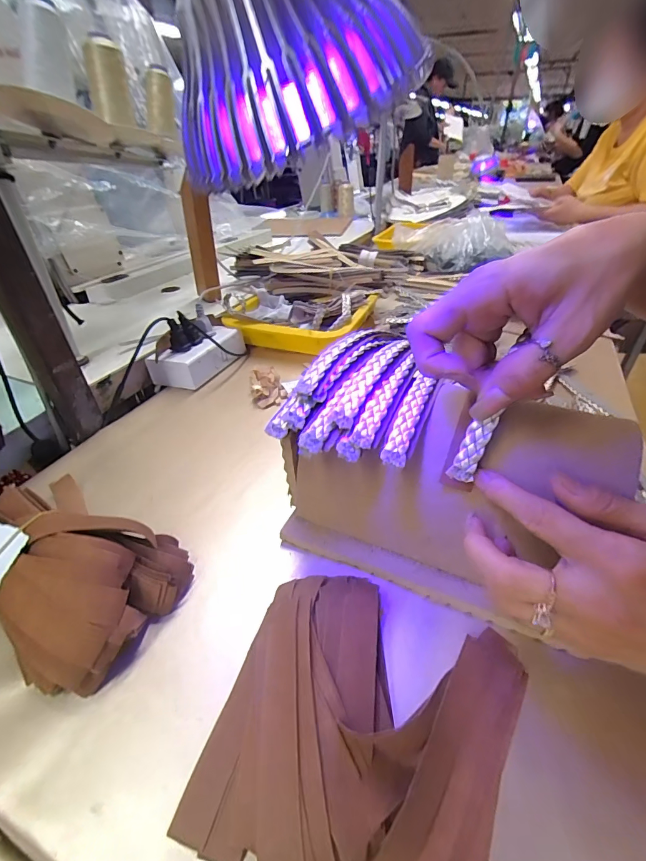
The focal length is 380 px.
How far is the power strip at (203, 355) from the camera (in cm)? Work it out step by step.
Endpoints: (152, 382), (244, 342)
Actual size ≈ 13.6 cm
Size in the image = sqrt((244 - 152)^2 + (382 - 342)^2) = 100 px
Distance = focal length * actual size / size in the image = 380 * 13.6 / 100 = 51.7 cm
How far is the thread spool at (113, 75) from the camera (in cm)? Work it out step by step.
Endpoints: (99, 34), (116, 125)
Actual size ≈ 12.7 cm
Size in the image = sqrt((116 - 99)^2 + (125 - 34)^2) = 93 px
Distance = focal length * actual size / size in the image = 380 * 12.7 / 93 = 51.9 cm
